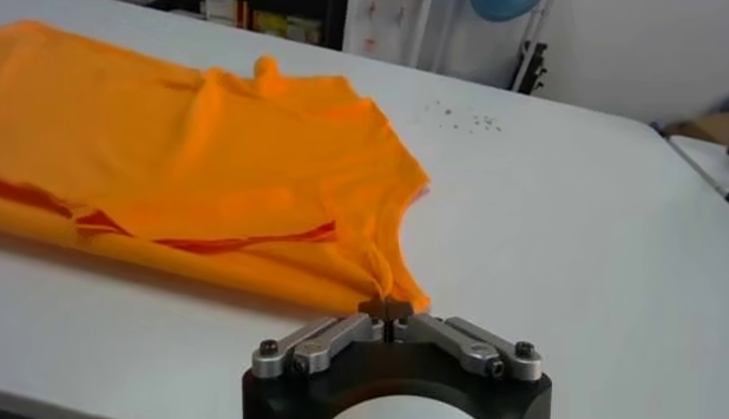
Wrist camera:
(1) Work out whether the spot at (166,227) or the orange hem at pixel (221,161) is the more distant one.
Solution: The orange hem at pixel (221,161).
(2) Along the viewing direction, how far away is the spot at (668,285)? Roughly is fine.
Solution: 13 inches.
(3) what depth is the spot at (314,135) at
Roughly is fine.
Solution: 16 inches.
